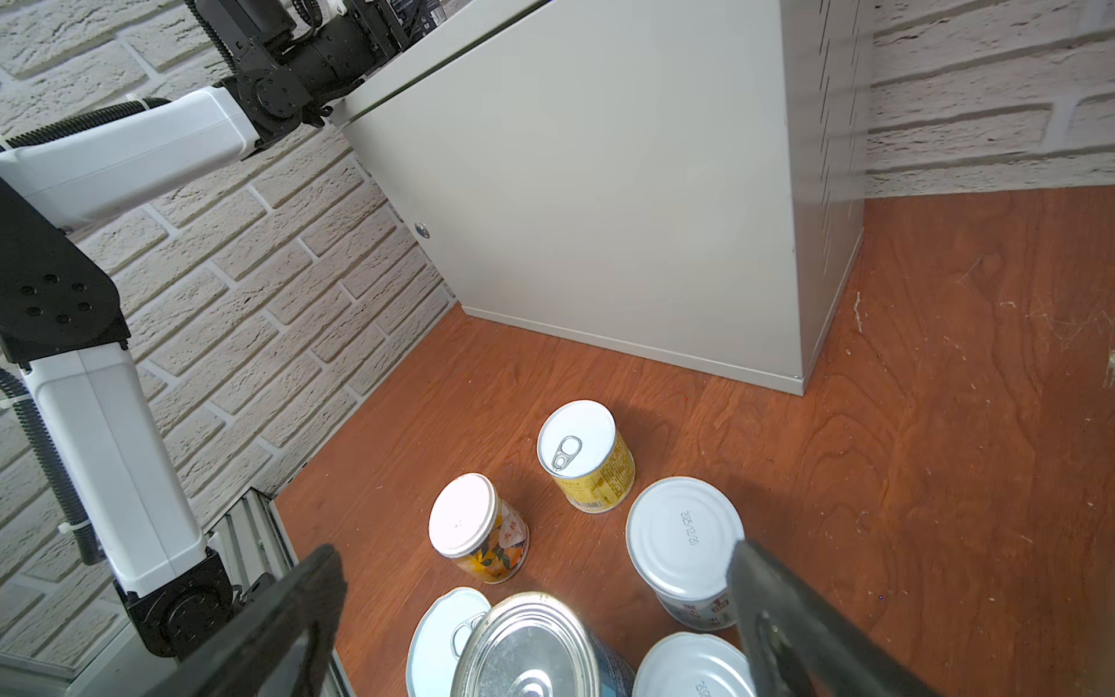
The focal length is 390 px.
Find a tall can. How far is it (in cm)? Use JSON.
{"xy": [532, 651], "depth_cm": 21.3}
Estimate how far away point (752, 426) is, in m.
0.349
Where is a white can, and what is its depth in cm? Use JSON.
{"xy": [683, 518], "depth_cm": 26.7}
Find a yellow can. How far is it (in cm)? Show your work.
Location: (586, 458)
Edges: (555, 481), (619, 433)
Size in pixels = sqrt((619 - 555)^2 + (481 - 433)^2) = 80 px
True size ≈ 6.6 cm
Distance from the camera = focal length * true size / size in pixels = 390 * 6.6 / 80 = 32.2 cm
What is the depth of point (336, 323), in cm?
71.0
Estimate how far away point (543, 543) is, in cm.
36.6
